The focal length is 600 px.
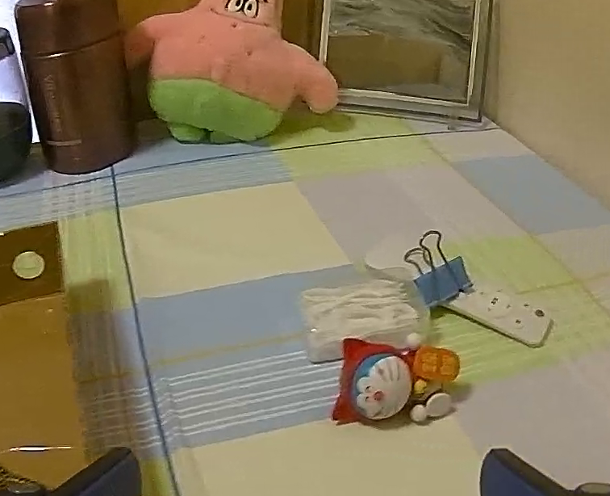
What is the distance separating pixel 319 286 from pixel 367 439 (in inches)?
5.83

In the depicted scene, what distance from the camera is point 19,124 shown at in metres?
0.59

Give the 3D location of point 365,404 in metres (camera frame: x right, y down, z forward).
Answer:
(0.034, 0.088, 0.331)

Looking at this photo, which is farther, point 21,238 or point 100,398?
point 21,238

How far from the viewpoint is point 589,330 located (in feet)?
1.37

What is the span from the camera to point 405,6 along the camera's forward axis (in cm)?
67.8

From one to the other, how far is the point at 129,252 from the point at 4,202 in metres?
0.19

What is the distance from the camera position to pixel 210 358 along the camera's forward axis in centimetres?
39.6

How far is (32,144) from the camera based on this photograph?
67.4 cm

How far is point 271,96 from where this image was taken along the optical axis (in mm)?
625

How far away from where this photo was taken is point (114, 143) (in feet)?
2.05

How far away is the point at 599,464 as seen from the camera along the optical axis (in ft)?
1.04

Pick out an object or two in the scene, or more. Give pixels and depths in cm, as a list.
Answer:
- blue binder clip [441,279]: 42.2 cm
- white remote [503,313]: 41.7 cm
- brown canister [79,75]: 56.9 cm
- Patrick plush [231,47]: 59.1 cm

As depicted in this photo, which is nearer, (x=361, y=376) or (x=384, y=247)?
(x=361, y=376)

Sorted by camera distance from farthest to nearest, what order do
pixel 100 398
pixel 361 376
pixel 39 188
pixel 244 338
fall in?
pixel 39 188 > pixel 244 338 > pixel 100 398 > pixel 361 376

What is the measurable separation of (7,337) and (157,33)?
374 millimetres

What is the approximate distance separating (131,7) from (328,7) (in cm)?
23.4

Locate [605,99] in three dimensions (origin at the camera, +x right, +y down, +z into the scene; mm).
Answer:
(303, -157, 546)
